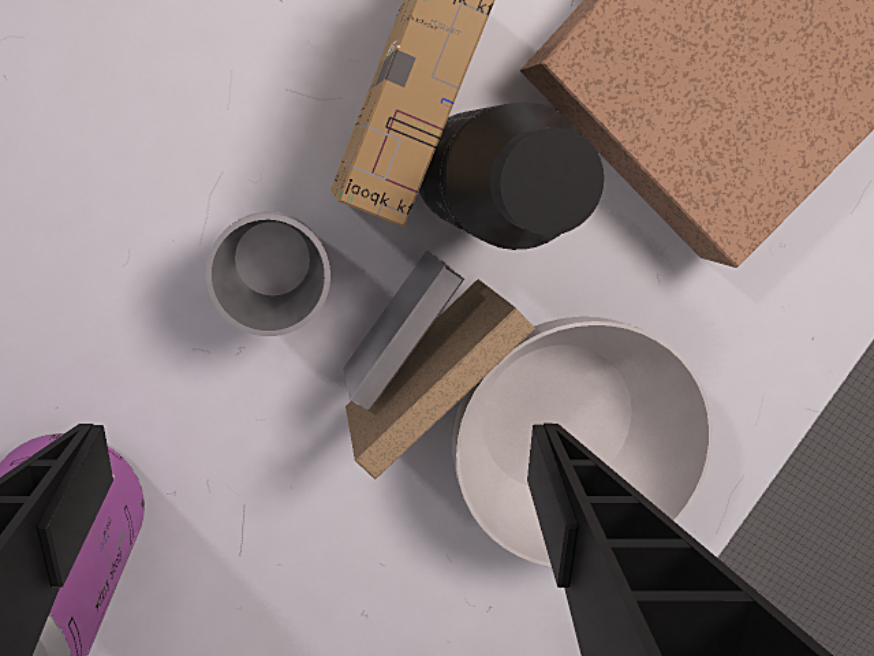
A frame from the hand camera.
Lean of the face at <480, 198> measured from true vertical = 26°
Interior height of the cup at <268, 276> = 4.4cm
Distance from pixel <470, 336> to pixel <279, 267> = 8.9cm
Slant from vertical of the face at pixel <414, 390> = 0°
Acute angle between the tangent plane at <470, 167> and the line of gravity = 26°
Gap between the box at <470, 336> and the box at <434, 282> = 0.4cm
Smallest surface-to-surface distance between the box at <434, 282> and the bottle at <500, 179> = 1.4cm
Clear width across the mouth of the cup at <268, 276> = 4.1cm
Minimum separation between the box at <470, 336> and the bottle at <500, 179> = 2.2cm
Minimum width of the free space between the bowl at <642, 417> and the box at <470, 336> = 0.7cm
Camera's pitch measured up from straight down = 16°
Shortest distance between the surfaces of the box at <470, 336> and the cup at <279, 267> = 4.5cm
